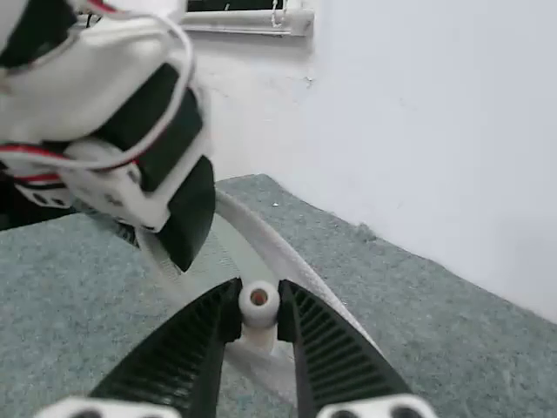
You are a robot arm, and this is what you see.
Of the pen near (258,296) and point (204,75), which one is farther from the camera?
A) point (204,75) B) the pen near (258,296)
A
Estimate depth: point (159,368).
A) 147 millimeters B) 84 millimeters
B
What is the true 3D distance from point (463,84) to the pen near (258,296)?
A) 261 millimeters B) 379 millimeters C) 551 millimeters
B
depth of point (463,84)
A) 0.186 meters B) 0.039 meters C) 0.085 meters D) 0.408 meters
D
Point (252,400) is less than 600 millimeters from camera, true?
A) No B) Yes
B
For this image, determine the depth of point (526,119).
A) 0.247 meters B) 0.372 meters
B
